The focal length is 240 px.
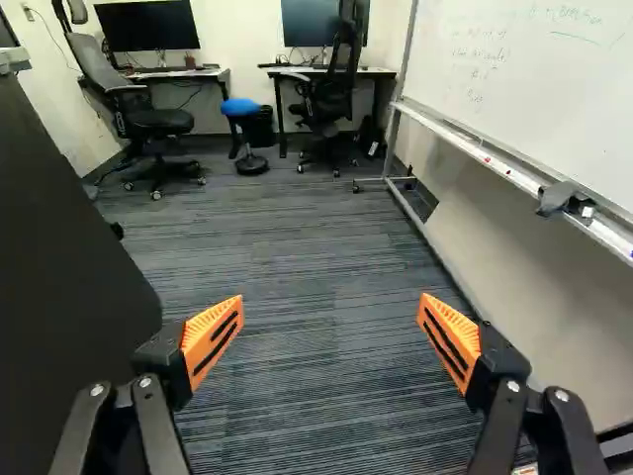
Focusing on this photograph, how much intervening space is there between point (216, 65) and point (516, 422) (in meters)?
3.30

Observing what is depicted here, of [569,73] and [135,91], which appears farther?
[135,91]

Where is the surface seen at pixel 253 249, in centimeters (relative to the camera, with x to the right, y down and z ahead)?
(-44.3, 1.2, 146.0)

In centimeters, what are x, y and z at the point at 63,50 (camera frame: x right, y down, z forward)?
(-214.7, -161.8, 180.6)

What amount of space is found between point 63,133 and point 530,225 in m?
3.17

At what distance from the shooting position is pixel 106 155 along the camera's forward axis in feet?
7.48

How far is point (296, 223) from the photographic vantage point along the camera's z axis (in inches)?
66.15

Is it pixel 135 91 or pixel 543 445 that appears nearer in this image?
pixel 543 445

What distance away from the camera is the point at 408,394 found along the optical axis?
0.87m

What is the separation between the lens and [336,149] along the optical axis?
280.7 centimetres

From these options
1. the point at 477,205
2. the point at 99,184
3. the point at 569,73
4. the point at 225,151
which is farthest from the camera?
the point at 225,151

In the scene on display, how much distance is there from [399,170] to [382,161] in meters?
0.31

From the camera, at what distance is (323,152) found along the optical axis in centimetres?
267.6

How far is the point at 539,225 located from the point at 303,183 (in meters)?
1.71

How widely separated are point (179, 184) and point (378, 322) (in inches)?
81.49

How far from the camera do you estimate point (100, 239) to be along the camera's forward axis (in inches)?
30.40

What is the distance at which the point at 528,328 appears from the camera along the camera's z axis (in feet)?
2.92

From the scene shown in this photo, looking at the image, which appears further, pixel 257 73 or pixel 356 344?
pixel 257 73

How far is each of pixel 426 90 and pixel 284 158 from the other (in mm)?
1645

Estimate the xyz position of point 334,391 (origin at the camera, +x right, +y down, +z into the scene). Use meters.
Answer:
(0.038, 0.540, 0.877)

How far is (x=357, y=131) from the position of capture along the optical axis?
3019mm

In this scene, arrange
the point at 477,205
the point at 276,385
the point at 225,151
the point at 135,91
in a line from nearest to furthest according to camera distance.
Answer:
the point at 276,385 → the point at 477,205 → the point at 135,91 → the point at 225,151

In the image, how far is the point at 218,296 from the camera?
3.923ft
